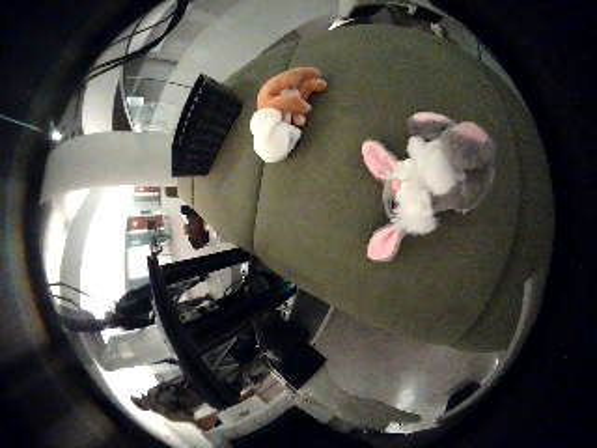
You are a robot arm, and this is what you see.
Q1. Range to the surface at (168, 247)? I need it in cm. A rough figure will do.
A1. 428 centimeters

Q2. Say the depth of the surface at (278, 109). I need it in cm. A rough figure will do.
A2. 19 centimeters

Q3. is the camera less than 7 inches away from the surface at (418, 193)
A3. Yes

